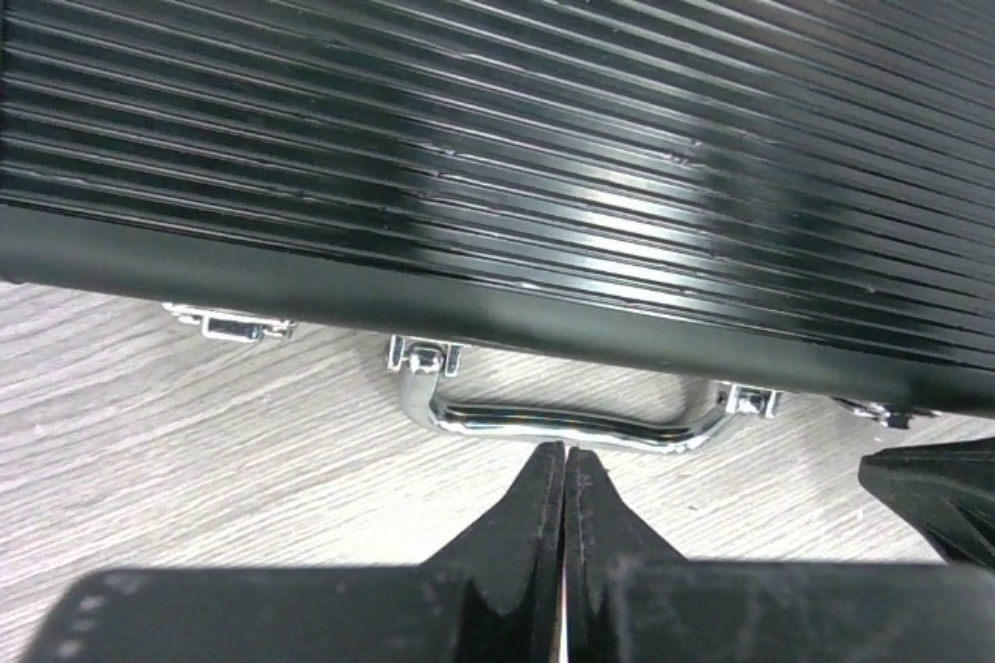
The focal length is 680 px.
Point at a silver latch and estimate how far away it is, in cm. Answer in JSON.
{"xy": [226, 326], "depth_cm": 15.2}
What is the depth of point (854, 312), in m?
0.18
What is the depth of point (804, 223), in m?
0.17
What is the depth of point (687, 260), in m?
0.17
